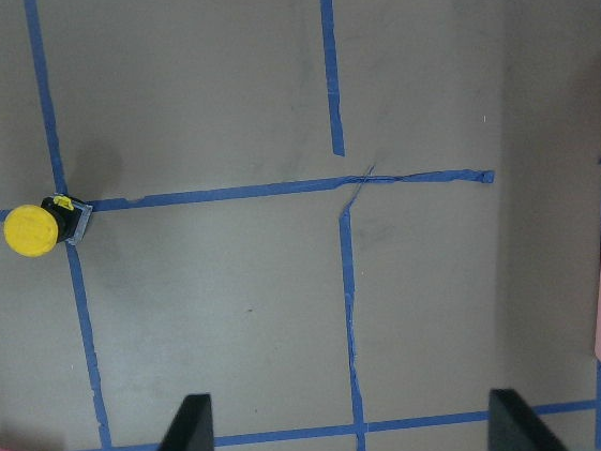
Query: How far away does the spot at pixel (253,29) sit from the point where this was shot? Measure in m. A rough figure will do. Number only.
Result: 0.41
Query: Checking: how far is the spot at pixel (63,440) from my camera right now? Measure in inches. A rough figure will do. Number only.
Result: 19
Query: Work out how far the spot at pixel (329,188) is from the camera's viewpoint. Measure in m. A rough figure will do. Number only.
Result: 0.43
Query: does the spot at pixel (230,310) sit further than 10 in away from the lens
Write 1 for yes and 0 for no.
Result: 1
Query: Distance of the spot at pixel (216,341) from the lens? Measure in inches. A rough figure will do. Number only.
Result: 18
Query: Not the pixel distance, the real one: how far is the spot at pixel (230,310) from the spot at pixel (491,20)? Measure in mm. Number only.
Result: 335
